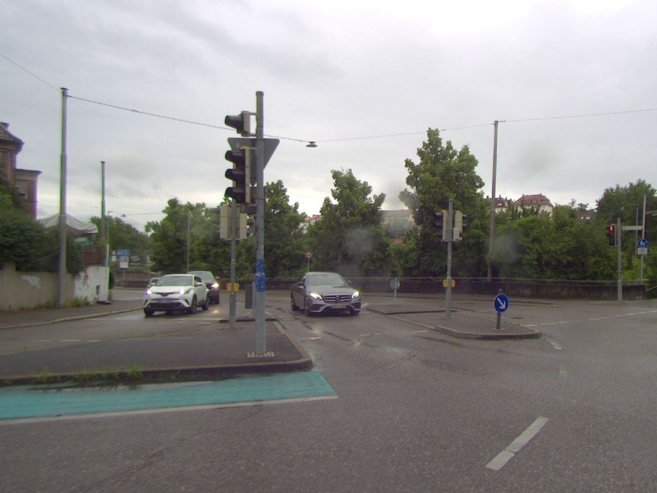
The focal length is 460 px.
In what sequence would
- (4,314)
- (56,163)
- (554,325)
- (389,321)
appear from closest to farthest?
(554,325) < (389,321) < (4,314) < (56,163)

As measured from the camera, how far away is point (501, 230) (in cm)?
2324

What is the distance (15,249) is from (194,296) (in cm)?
665

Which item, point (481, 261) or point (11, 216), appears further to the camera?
point (481, 261)

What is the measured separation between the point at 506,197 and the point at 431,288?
3522 centimetres

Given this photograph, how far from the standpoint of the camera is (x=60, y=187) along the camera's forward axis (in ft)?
67.1

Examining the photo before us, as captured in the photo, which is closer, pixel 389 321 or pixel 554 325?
pixel 554 325

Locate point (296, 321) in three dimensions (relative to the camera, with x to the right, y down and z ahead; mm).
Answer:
(-864, 1994, 12919)

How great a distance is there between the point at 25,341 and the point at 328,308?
825 centimetres

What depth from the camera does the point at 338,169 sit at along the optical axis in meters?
37.5

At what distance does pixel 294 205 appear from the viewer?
4514cm

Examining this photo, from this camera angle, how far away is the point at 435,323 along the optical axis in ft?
36.3

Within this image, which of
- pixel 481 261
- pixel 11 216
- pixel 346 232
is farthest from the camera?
pixel 346 232

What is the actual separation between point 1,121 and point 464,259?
2917 cm

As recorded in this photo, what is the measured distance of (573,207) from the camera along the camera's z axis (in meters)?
23.4

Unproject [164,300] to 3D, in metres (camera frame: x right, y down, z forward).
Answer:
(-5.99, 1.93, 17.57)

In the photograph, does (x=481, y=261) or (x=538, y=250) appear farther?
(x=481, y=261)

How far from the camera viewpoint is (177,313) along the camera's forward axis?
56.6 feet

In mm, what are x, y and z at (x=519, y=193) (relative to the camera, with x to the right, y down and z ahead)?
(23458, -6277, 55282)

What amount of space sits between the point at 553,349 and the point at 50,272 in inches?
790

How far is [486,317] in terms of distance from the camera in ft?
38.9

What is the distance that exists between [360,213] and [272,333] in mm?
27158

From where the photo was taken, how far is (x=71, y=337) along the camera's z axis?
10191mm
